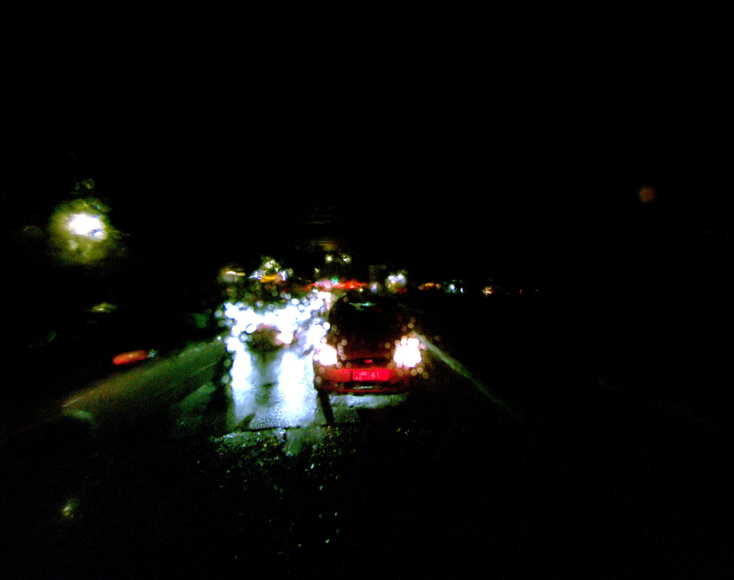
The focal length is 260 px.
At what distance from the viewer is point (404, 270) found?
62.2m

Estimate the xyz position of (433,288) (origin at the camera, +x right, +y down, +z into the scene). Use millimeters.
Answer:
(16121, -1095, 63713)

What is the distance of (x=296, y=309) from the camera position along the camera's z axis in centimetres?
948

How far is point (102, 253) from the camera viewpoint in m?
11.7

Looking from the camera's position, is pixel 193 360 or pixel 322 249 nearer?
pixel 193 360

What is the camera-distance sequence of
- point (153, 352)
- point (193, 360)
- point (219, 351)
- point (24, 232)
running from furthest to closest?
1. point (24, 232)
2. point (219, 351)
3. point (193, 360)
4. point (153, 352)

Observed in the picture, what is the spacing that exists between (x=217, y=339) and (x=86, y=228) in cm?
1215

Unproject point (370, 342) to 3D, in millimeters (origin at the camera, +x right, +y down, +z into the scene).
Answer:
(37, 780, 4056)

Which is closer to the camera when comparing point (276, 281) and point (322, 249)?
point (276, 281)

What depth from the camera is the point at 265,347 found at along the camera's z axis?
808 cm

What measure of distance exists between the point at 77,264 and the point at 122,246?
2.31 meters

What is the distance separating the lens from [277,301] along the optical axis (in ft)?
27.5

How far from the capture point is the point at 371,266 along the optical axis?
41830mm

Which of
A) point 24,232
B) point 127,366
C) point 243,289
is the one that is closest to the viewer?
point 127,366

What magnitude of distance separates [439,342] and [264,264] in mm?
65946

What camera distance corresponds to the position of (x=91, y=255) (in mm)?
11215

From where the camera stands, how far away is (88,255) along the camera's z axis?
1108 centimetres

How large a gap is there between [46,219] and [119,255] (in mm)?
3050

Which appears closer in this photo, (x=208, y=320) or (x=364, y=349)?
(x=364, y=349)

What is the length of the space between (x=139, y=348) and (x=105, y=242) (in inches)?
522

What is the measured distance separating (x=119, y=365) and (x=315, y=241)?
1577cm

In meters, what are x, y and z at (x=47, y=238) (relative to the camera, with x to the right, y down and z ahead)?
(-11.98, -2.04, 9.62)

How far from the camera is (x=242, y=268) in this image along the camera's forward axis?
25314mm
